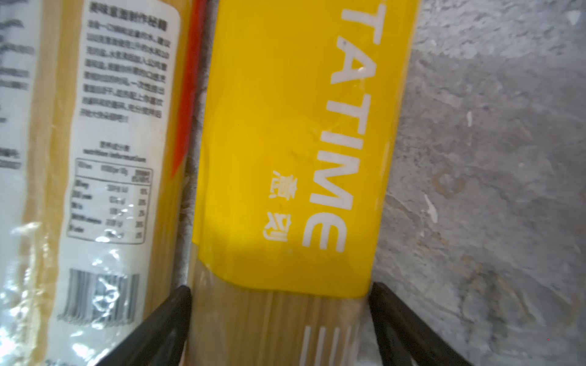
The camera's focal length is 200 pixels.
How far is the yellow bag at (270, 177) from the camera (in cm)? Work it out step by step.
Actual size ≈ 7.3 cm
Edge pixels: (199, 168), (384, 193)
Size in the image = √((384 − 199)² + (193 − 168)²) = 187 px
Distance from the camera = focal length × actual size ÷ size in the image = 200 × 7.3 ÷ 187 = 7.8 cm
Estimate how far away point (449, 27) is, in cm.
9.3
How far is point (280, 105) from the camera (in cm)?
7.2
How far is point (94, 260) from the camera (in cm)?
8.2
